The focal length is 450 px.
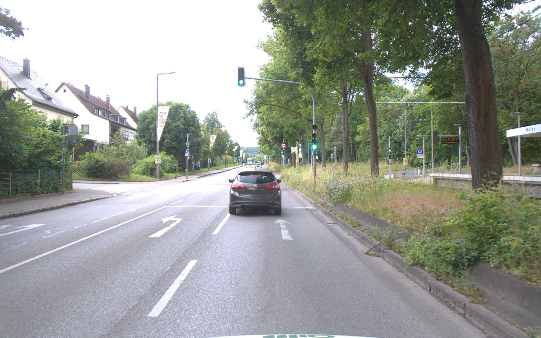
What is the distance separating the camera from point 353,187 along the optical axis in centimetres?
1575

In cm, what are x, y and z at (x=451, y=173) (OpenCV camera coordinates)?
(476, 20, 1227)

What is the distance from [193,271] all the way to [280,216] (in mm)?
8393

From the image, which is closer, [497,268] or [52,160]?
[497,268]

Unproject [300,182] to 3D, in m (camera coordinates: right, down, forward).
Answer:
(1.84, 1.07, 32.26)

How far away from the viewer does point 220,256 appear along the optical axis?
315 inches

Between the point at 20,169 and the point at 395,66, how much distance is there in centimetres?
1737

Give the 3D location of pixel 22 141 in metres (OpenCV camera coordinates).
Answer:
(-10.56, -0.99, 19.01)

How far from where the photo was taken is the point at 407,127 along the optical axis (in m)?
66.2

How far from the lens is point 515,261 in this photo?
5.06 m

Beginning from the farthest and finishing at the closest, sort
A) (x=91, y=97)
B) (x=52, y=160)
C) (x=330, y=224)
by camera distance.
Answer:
(x=91, y=97), (x=52, y=160), (x=330, y=224)

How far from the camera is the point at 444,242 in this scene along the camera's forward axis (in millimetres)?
6398

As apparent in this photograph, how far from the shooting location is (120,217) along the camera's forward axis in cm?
1459

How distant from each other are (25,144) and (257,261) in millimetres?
19041

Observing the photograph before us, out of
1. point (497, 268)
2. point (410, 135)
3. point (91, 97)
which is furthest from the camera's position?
point (91, 97)

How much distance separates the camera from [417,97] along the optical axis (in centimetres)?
6130

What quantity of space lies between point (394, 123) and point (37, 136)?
5586 centimetres

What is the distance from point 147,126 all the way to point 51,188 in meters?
41.5

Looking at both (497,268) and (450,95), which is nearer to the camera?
(497,268)

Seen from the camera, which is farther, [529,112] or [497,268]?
[529,112]

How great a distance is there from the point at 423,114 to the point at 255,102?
34.1 meters

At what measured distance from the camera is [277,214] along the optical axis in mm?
15068

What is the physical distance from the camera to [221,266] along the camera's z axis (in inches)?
286
